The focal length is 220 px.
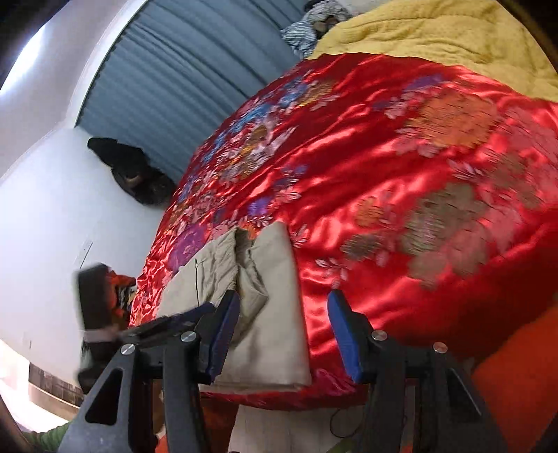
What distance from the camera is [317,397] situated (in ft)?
0.571

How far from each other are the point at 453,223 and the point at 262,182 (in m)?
0.383

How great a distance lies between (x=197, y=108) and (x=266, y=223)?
2.476 metres

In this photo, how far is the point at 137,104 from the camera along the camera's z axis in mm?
1798

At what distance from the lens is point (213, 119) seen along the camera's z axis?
2.201 m

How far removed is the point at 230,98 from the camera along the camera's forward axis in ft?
6.661

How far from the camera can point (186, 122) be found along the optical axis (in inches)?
85.15

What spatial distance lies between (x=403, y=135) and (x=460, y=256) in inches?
7.42

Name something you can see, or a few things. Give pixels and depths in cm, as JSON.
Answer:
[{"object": "bedspread", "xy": [401, 174], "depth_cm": 21.1}, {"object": "dark bag", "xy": [136, 171], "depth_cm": 207.8}, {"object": "blue curtain", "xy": [174, 80], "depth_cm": 173.0}, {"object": "pants", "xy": [272, 314], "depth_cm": 23.9}]

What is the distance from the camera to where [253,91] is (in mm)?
2006

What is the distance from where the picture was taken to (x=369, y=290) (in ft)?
0.595

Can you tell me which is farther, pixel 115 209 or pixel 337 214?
pixel 115 209

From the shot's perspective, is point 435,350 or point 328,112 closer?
point 435,350

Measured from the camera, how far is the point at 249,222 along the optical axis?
396mm

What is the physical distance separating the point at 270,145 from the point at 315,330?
501mm

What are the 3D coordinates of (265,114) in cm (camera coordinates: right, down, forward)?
(-7.0, -53.1, 80.7)

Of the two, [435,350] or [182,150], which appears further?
[182,150]

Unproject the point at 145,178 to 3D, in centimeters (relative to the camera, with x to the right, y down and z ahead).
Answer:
(-170.1, -73.3, 220.1)
